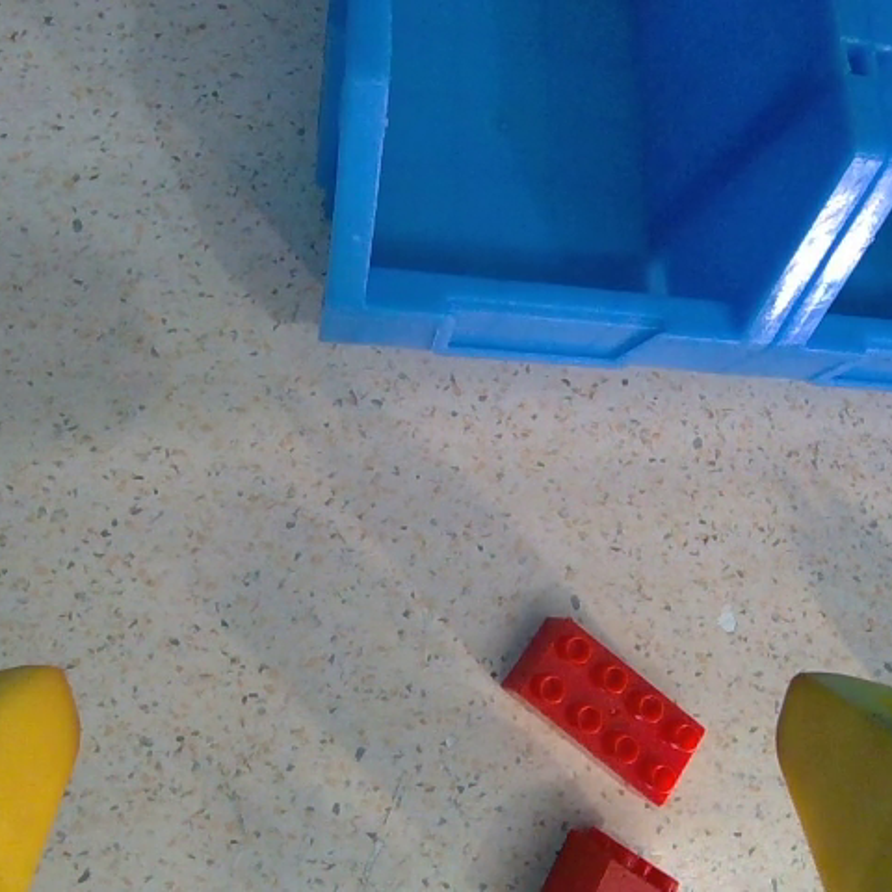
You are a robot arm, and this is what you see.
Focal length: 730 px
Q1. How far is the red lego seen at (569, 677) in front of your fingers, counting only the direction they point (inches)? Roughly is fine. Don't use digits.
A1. five inches

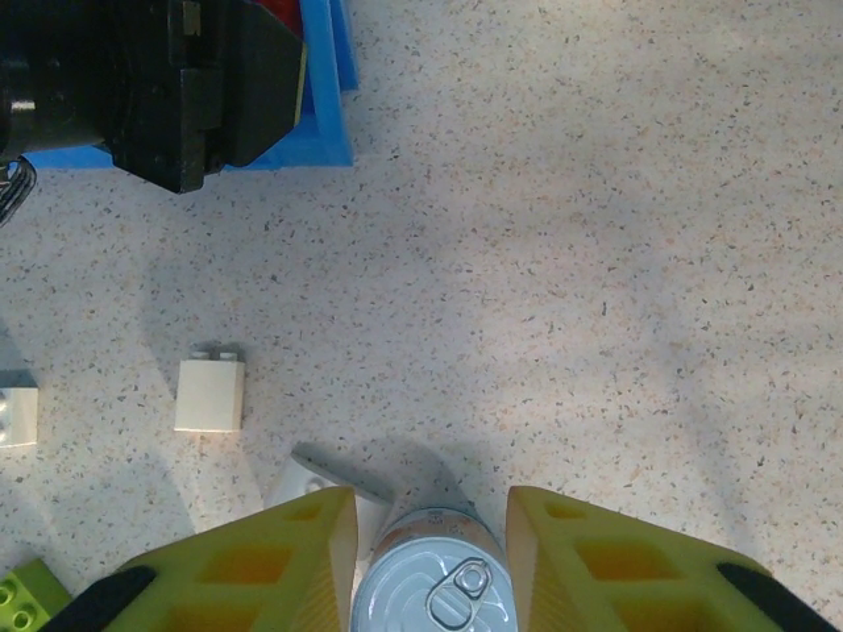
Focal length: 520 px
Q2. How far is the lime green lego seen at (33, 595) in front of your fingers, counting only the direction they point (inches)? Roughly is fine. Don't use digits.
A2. four inches

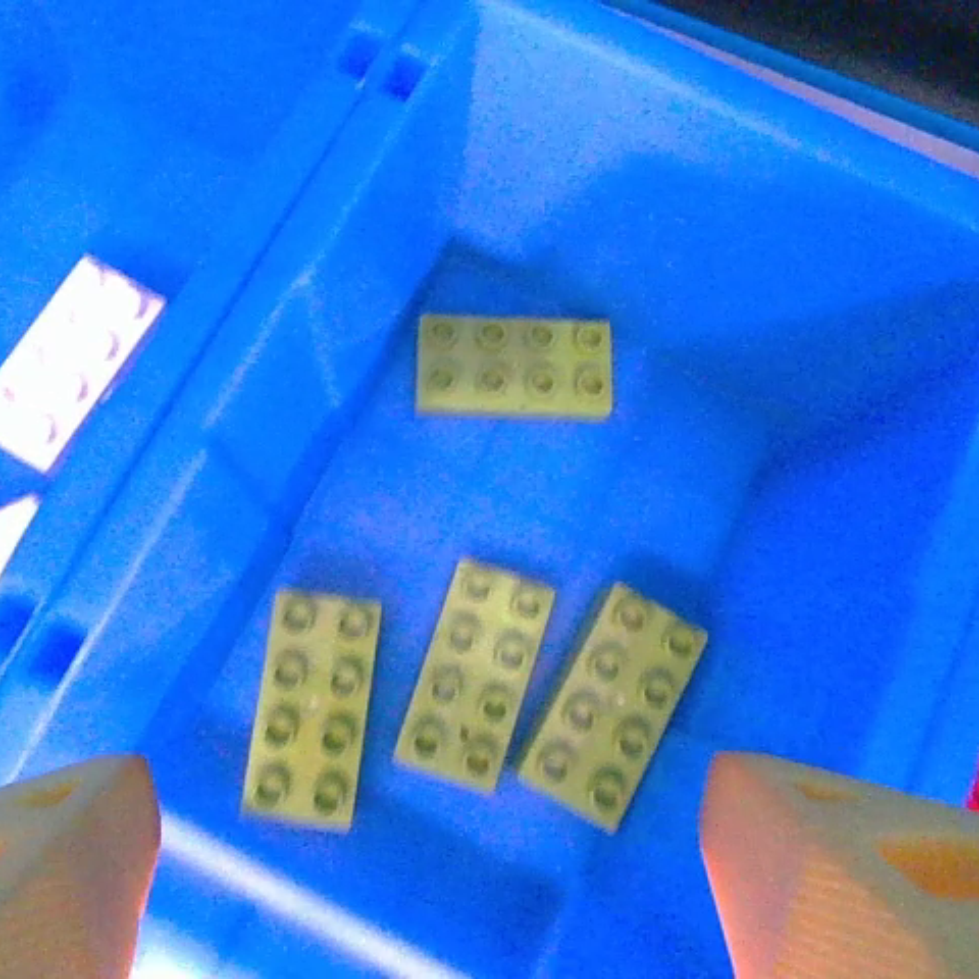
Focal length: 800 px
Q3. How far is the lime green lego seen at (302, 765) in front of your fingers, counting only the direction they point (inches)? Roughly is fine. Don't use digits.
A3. four inches

